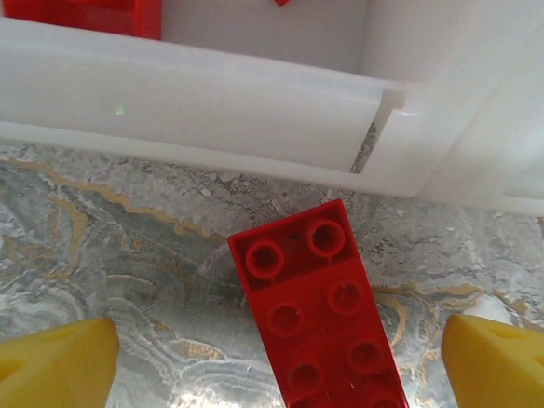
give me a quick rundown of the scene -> A red studded plastic brick lies on a grey marbled surface between two yellow gripper fingers. Behind it is a white plastic tray with more red pieces partly visible inside.
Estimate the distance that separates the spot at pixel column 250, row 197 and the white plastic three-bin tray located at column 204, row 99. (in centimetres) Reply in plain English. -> I'd say 4.7cm.
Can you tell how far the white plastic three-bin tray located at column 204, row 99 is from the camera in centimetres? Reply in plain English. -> Roughly 6.9cm.
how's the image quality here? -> A bit soft and grainy, with some glare
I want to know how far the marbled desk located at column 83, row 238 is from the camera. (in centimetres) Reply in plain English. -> It's 11.0cm away.
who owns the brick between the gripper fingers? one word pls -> Unknown
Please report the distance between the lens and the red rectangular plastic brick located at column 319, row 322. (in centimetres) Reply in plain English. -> Approximately 9.5cm.
